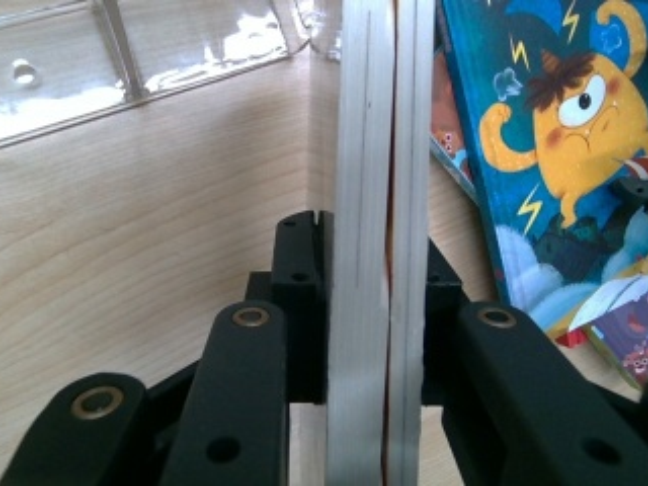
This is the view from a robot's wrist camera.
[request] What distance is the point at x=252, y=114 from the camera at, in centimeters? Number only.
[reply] 21.4
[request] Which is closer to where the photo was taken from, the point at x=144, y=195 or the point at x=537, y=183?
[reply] point at x=144, y=195
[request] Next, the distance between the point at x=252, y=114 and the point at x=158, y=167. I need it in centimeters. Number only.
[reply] 5.2
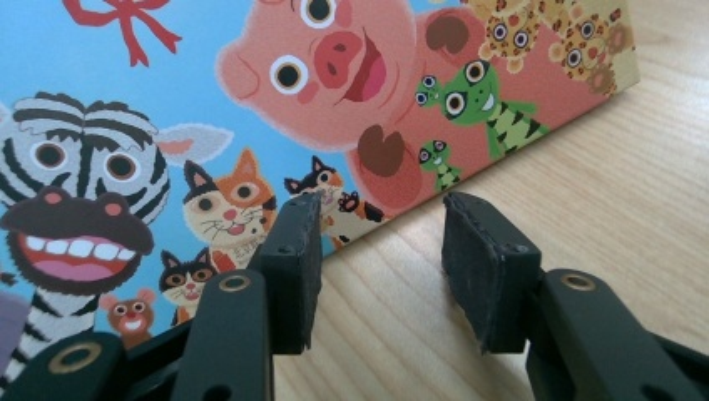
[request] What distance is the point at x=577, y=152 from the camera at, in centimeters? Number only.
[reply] 11.9
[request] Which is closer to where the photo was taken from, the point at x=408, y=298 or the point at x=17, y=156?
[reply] point at x=17, y=156
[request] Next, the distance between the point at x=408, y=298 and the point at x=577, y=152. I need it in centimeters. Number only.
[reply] 7.4
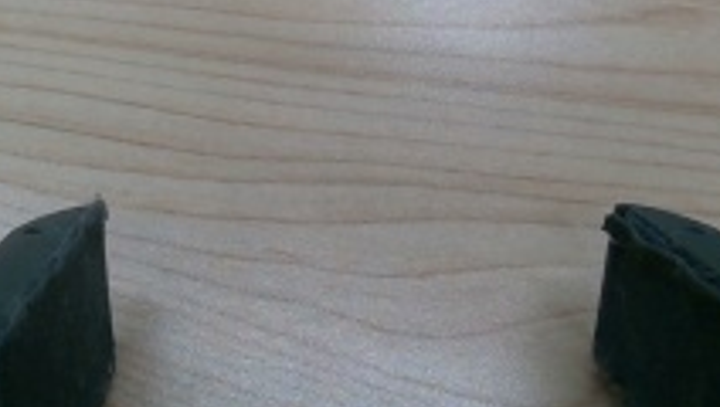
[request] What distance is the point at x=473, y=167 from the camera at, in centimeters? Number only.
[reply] 12.2
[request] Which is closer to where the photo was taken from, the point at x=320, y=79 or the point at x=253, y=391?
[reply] point at x=253, y=391
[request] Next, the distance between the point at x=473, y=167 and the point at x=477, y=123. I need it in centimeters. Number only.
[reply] 0.9
